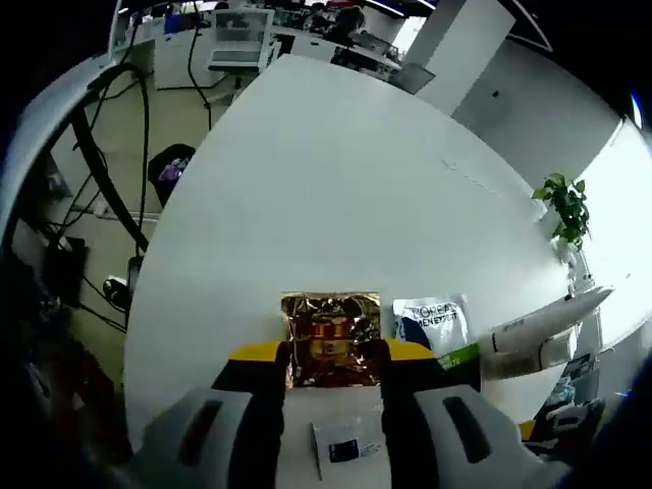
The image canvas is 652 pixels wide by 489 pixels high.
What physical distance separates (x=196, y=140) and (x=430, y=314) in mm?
1707

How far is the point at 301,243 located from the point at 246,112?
249 millimetres

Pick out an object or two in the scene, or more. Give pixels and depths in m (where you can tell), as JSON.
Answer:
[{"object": "round white worktop", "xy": [337, 194], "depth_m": 0.239}, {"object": "crinkled gold foil sachet", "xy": [330, 339]}]

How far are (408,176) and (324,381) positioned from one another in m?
0.308

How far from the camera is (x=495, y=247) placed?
321mm

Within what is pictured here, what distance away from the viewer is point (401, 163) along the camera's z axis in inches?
13.01

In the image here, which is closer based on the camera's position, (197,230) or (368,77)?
(197,230)

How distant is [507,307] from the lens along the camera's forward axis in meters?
0.252

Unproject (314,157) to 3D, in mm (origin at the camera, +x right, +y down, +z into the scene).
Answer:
(-20, -113, 262)

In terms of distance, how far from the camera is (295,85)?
0.390 meters

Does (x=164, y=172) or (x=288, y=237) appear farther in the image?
(x=164, y=172)

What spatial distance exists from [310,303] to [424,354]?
0.068 metres

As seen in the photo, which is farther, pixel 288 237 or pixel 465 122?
pixel 465 122

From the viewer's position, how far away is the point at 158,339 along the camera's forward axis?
11.1 cm

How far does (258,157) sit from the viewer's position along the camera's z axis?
23.1 centimetres

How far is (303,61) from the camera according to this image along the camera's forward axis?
0.549 meters

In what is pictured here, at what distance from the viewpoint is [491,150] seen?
0.882 metres

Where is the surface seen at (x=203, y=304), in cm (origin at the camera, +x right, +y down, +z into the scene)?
(-9.6, 4.5, 13.8)
